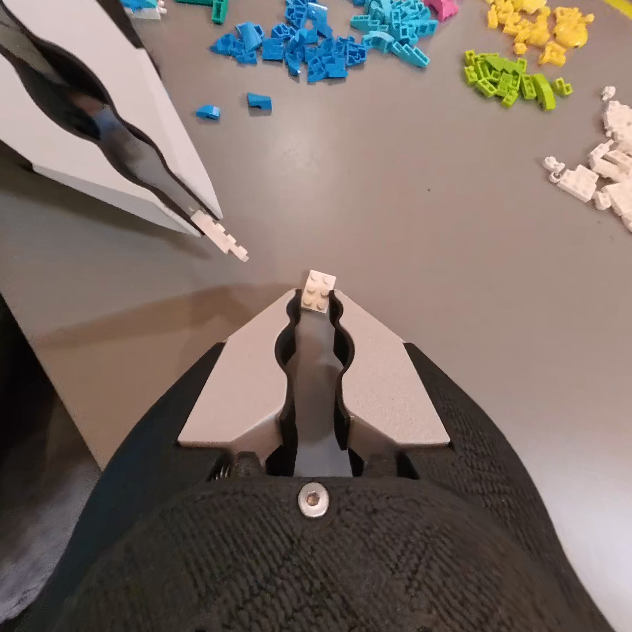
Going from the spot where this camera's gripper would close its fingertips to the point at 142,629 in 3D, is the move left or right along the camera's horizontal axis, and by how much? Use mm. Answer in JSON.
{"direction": "left", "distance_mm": 24}

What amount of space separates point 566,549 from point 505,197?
21.0 centimetres

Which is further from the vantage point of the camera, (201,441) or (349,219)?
(349,219)

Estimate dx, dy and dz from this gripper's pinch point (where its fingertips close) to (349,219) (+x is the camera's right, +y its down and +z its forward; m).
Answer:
(0.022, -0.050, 0.022)

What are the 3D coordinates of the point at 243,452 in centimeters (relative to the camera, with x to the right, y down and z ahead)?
(-1.8, 3.3, 6.5)

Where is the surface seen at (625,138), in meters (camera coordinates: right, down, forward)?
(0.247, -0.142, 0.212)

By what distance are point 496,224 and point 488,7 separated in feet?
0.811

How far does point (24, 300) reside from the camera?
0.468ft

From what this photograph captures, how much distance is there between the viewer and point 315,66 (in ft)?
0.674

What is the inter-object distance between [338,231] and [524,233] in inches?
5.12

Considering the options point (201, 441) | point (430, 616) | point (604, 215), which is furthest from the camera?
point (604, 215)

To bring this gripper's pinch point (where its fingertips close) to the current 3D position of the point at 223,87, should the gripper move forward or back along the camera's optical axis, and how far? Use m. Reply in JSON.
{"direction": "forward", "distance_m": 0.045}

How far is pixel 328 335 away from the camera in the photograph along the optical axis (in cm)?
15.2

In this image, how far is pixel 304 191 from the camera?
178 mm

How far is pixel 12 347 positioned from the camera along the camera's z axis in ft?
0.610

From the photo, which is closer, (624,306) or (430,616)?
(430,616)

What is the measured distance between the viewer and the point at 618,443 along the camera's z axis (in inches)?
5.80

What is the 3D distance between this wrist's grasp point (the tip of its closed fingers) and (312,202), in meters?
0.066

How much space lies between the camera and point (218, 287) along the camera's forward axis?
0.154m

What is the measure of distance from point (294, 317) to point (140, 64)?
116 mm

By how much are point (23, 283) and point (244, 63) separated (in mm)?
216

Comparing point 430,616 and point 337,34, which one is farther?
point 337,34

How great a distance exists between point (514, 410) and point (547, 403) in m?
0.021

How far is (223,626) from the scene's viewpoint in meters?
0.037

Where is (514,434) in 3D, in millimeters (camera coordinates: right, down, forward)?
(108, 64, 145)

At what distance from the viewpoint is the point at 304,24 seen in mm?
224

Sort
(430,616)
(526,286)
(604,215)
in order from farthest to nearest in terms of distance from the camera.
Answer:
(604,215)
(526,286)
(430,616)
